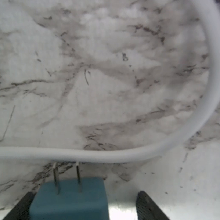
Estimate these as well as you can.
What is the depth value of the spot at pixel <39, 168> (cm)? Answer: 8.0 cm.
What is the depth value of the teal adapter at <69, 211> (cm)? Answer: 6.1 cm.
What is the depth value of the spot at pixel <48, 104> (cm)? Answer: 7.7 cm.
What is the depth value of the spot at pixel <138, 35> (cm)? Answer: 8.3 cm.
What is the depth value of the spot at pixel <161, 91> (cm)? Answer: 8.9 cm.
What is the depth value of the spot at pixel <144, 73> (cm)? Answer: 8.6 cm.
